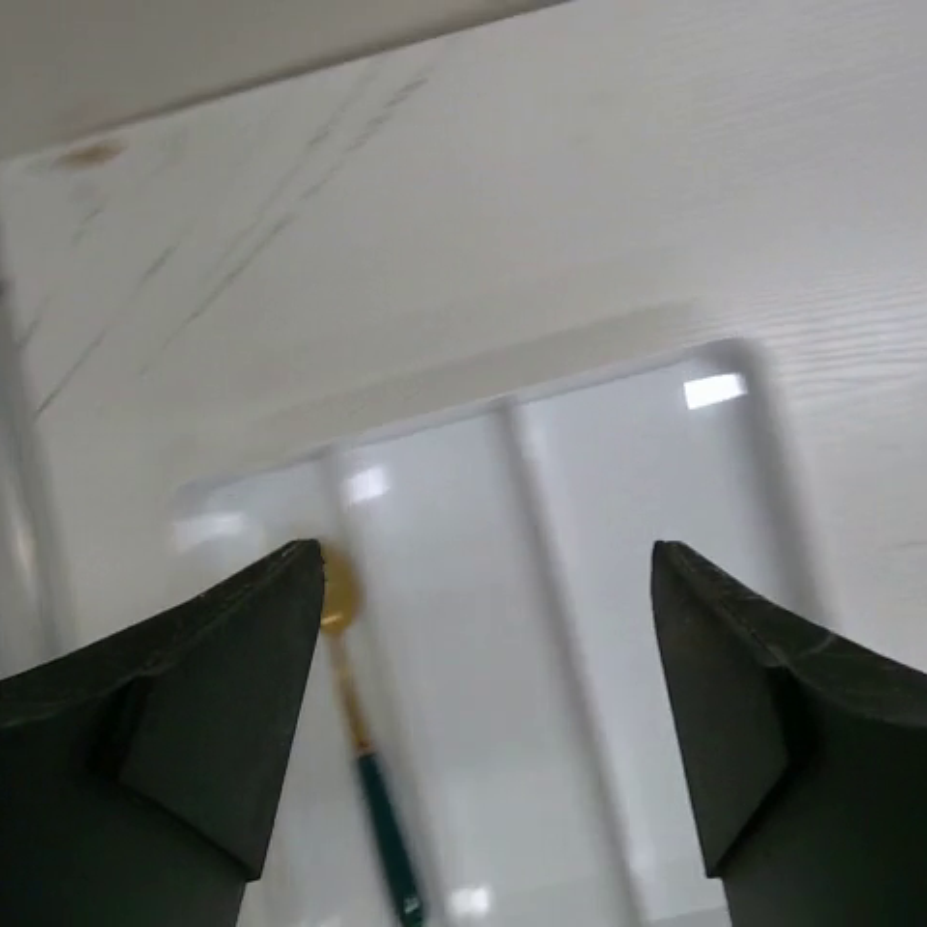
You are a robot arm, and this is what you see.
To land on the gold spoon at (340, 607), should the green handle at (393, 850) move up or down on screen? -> up
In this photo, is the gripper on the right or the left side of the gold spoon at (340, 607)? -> right
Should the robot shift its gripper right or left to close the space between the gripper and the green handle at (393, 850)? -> left
